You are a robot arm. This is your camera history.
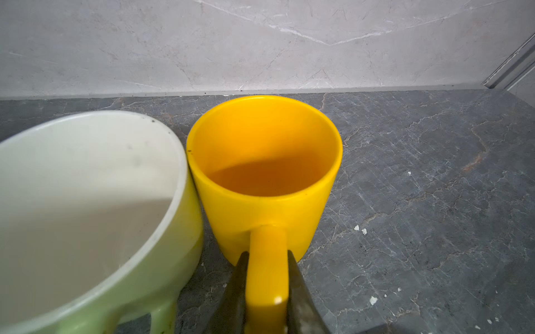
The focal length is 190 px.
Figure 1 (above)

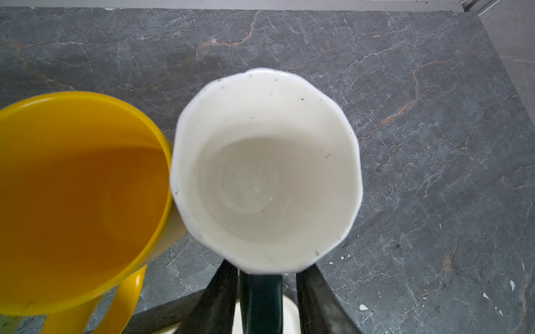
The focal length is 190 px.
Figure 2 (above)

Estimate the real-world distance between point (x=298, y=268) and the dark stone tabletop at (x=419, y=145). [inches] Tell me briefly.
Somewhere around 10.5 inches.
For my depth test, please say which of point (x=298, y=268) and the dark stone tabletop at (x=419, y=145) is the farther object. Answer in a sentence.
The dark stone tabletop at (x=419, y=145), it's more distant.
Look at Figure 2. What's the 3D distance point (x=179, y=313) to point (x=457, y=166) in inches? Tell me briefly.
About 14.2 inches, straight-line.
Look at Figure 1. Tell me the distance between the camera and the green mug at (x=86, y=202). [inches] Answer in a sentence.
The green mug at (x=86, y=202) sits about 4.2 inches away.
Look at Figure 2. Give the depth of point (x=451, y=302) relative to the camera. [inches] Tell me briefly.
Maybe 8.1 inches.
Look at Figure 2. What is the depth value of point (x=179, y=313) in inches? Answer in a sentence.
It's roughly 6.0 inches from the lens.
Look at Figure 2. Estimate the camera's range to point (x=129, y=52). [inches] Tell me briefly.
7.6 inches from the camera.
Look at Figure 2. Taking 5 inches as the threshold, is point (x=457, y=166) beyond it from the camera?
yes
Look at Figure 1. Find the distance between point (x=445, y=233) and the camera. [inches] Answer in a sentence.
It's about 7.5 inches away.
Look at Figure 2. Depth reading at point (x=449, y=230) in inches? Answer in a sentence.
Its depth is about 8.9 inches.
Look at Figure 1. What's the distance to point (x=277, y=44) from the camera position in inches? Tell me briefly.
11.0 inches, roughly.
